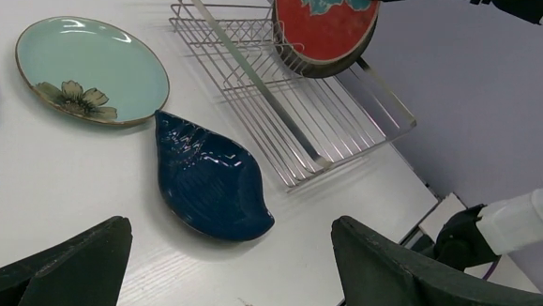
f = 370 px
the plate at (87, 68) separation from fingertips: 448 millimetres.
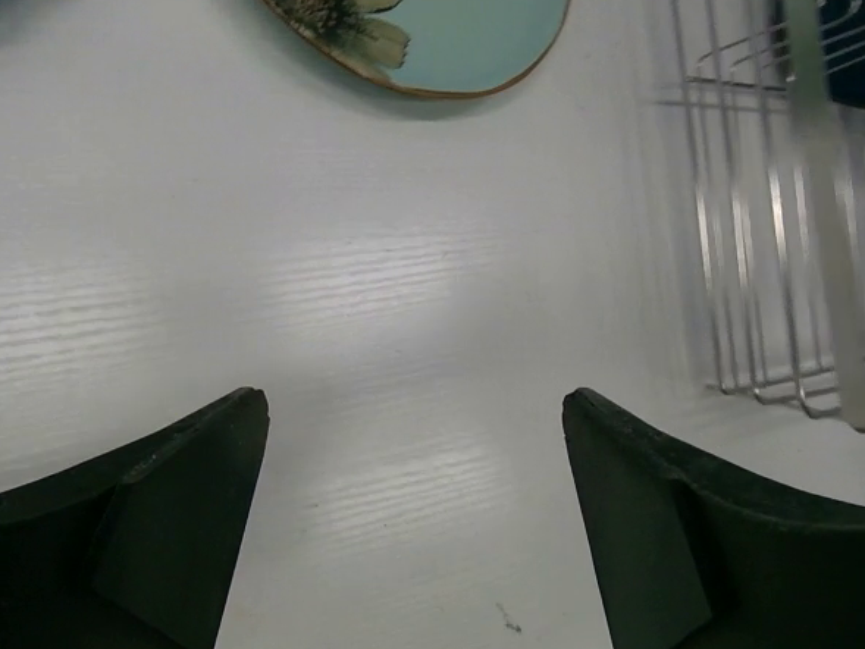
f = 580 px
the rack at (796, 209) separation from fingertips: 399 millimetres.
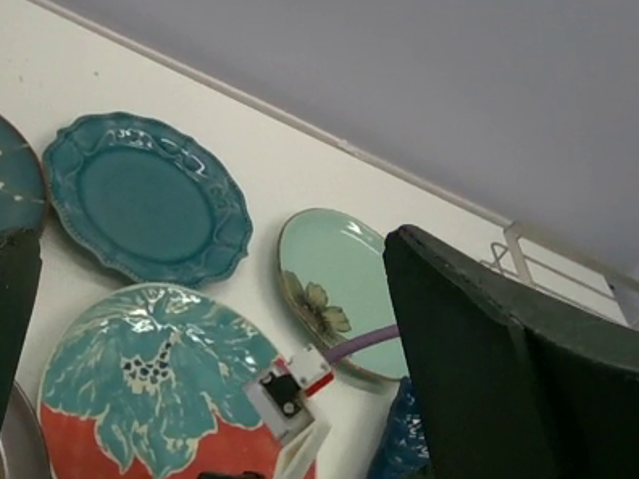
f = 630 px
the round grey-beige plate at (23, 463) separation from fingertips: 300 millimetres.
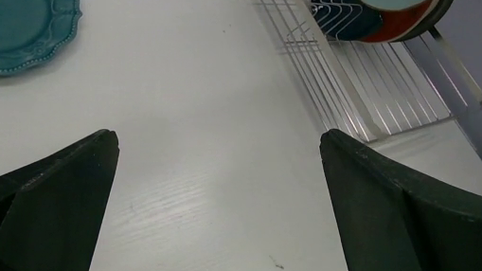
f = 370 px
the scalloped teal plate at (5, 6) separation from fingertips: 403 millimetres.
